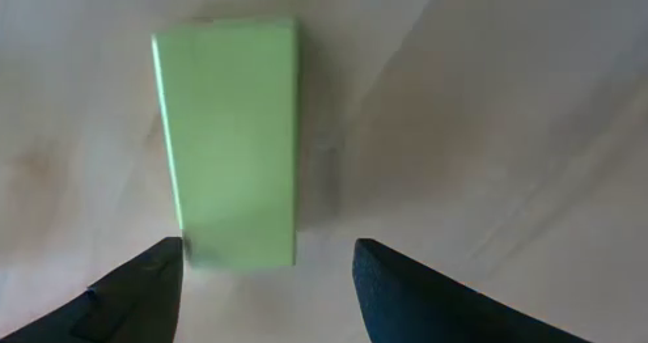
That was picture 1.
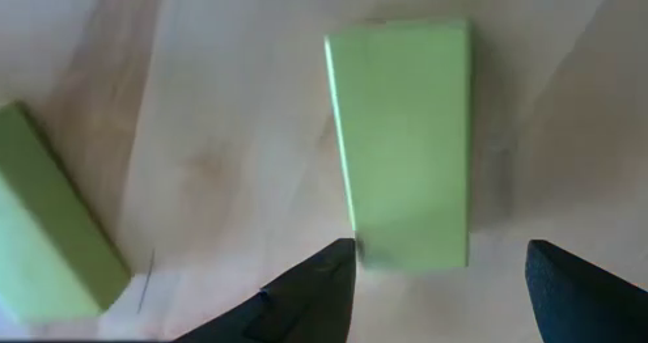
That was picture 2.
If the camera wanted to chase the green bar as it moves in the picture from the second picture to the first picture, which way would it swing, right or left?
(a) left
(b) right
(a)
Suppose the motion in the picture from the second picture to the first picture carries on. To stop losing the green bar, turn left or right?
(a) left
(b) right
(a)
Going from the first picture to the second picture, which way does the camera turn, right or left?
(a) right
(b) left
(b)
